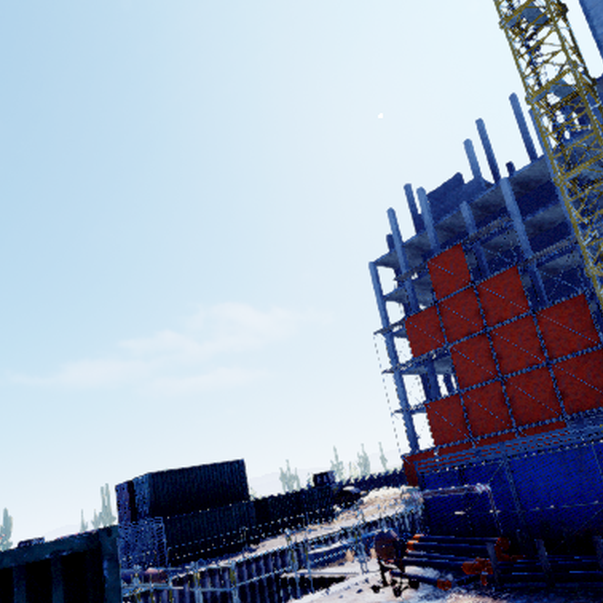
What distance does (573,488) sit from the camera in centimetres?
982

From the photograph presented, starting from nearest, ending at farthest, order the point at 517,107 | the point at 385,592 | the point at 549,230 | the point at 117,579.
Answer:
1. the point at 117,579
2. the point at 385,592
3. the point at 549,230
4. the point at 517,107

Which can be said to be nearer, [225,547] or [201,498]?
[225,547]

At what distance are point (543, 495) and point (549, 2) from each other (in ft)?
87.4

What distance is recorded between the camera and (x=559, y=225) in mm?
41992

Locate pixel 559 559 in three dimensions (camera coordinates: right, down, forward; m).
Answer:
(4.82, 4.84, 8.79)

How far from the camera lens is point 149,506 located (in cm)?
2811

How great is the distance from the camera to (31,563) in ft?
13.2

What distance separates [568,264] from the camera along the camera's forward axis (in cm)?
3961

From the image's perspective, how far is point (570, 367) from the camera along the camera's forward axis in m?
34.1

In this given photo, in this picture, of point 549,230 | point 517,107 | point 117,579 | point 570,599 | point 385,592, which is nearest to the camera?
point 117,579

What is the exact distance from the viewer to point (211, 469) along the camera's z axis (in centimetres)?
3055

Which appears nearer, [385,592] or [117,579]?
[117,579]

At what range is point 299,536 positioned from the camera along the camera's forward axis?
1149 inches

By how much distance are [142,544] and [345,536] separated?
36.3 ft

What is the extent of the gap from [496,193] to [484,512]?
37.3 metres

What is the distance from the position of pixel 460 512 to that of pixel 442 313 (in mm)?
31969

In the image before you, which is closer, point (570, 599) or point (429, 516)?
point (570, 599)

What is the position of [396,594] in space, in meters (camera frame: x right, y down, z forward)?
(2.06, 6.34, 10.34)

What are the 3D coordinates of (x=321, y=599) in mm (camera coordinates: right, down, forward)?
(504, 7252, 11772)

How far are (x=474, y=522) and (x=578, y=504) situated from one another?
319 centimetres

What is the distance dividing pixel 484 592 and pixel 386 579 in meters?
3.71

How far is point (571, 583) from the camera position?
8.23 metres
